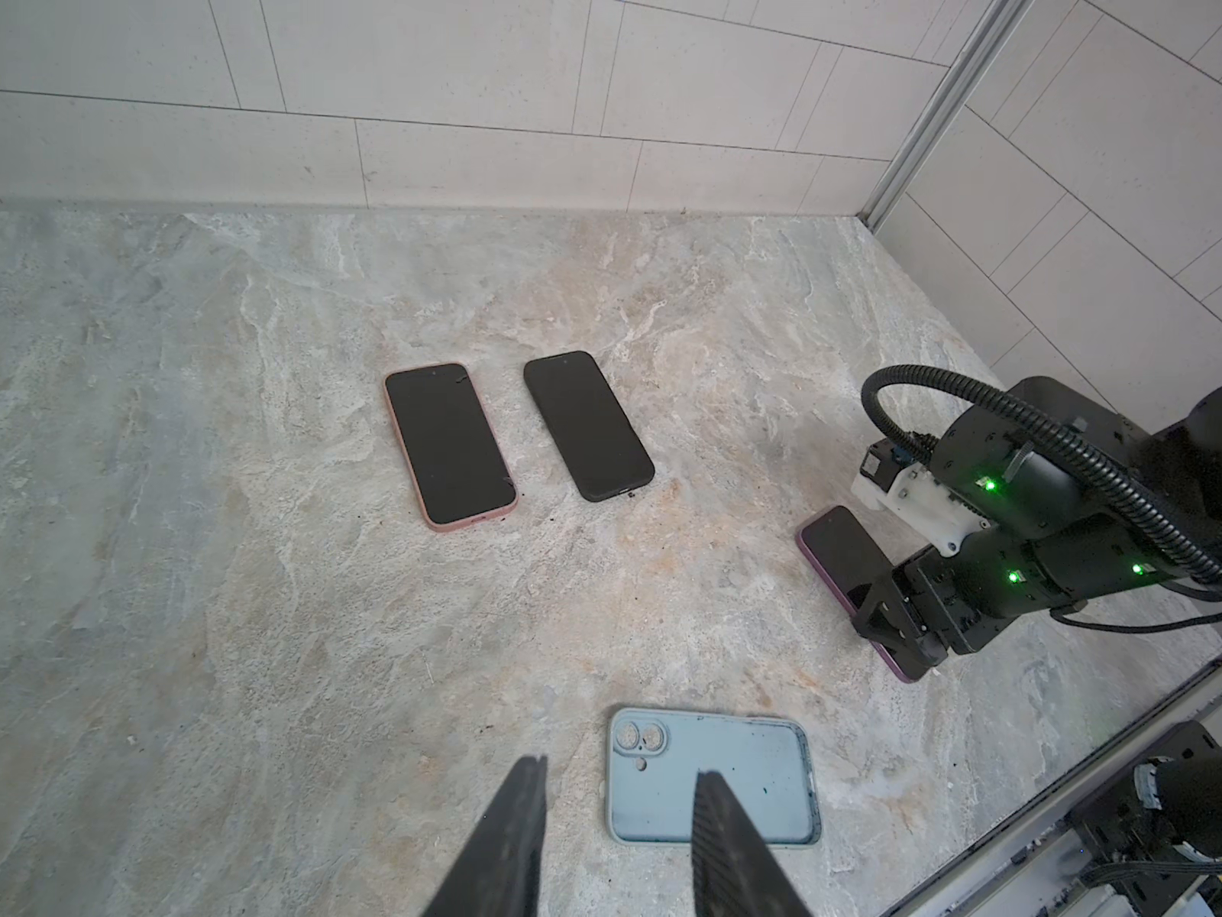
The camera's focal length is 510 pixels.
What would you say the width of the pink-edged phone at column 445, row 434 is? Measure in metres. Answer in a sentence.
A gripper closing on the pink-edged phone at column 445, row 434 needs an opening of about 0.070 metres.
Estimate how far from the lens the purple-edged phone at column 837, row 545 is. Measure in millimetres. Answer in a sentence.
The purple-edged phone at column 837, row 545 lies at roughly 470 millimetres from the camera.
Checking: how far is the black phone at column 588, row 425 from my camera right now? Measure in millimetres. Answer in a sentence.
In this image, the depth of the black phone at column 588, row 425 is roughly 468 millimetres.
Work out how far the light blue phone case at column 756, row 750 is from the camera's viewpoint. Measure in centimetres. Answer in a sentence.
Measured from the camera, the light blue phone case at column 756, row 750 is 36.4 centimetres away.
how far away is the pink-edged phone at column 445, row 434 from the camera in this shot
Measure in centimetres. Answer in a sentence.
The z-distance from the camera to the pink-edged phone at column 445, row 434 is 42.2 centimetres.
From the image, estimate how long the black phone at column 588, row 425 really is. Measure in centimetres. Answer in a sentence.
The object referred to as the black phone at column 588, row 425 is roughly 14.9 centimetres long.
